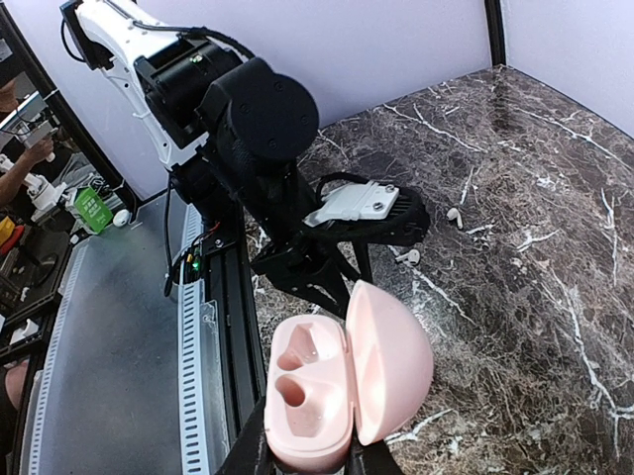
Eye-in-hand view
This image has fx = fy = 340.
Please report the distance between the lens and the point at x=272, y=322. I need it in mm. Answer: 425 mm from the camera.
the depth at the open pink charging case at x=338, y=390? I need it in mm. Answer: It's about 75 mm away.
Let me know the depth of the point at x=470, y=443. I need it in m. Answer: 0.252 m from the camera.
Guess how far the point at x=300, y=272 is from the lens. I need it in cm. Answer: 27.1 cm from the camera.
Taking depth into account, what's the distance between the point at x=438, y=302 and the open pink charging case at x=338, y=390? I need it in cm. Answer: My estimate is 32.4 cm.
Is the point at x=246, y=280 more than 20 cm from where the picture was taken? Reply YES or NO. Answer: YES.
